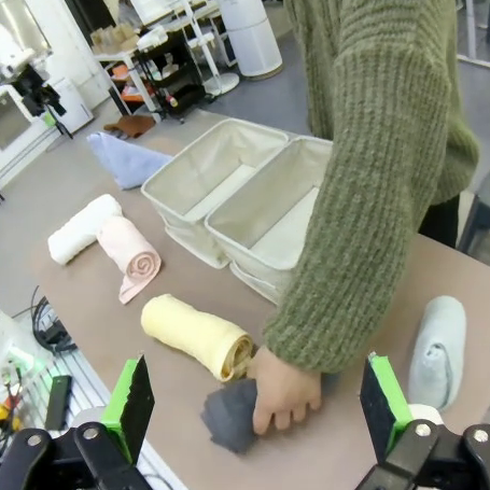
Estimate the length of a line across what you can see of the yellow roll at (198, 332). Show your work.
Physical size ≈ 7.5 cm
Opposite edges: (186, 352), (211, 314)
Apparent size = sqrt((211 - 186)^2 + (352 - 314)^2) = 45 px
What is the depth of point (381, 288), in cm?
40.6
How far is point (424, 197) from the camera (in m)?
0.42
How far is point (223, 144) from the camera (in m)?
0.91
